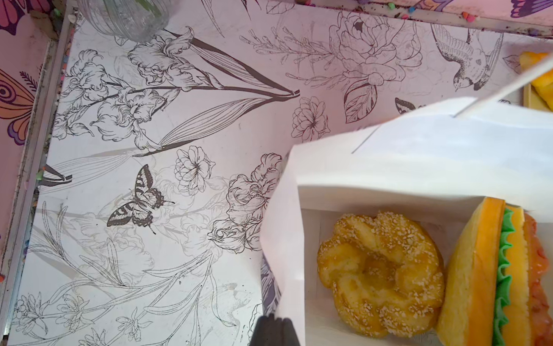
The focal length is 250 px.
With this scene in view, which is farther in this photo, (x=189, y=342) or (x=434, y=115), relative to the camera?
(x=189, y=342)

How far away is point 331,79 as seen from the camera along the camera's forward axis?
38.0cm

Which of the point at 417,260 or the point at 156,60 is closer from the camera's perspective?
the point at 417,260

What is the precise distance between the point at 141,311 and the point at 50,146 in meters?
0.24

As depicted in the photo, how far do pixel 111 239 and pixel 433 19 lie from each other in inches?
21.90

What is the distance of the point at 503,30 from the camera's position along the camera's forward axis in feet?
1.31

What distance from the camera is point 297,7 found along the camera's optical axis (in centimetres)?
39.6

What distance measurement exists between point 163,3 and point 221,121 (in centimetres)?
17.0

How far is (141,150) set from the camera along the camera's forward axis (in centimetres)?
35.9

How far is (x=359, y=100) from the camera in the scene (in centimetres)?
37.6

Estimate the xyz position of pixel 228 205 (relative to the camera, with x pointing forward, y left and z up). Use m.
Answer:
(0.349, 0.066, -0.042)

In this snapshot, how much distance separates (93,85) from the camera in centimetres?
37.1

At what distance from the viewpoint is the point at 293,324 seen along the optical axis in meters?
0.09

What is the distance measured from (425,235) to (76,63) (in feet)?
1.58

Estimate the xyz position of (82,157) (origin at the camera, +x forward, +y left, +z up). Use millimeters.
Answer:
(356, 266, 19)

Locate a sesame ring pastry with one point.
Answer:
(381,274)

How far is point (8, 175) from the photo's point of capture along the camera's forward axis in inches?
14.89

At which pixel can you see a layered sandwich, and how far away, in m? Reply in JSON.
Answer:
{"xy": [495, 298], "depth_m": 0.174}
